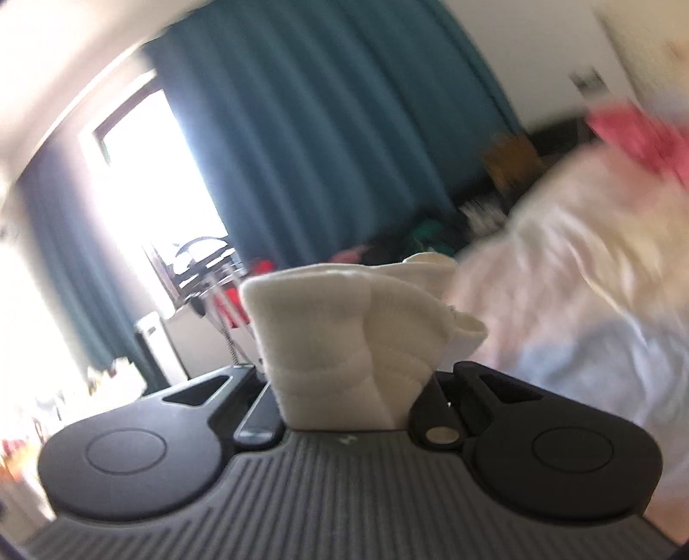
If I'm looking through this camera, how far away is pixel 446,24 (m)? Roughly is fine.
approx. 1.4 m
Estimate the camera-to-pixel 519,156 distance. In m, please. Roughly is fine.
approx. 1.3 m
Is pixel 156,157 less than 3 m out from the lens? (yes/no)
yes
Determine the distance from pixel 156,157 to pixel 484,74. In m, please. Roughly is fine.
approx. 2.1 m
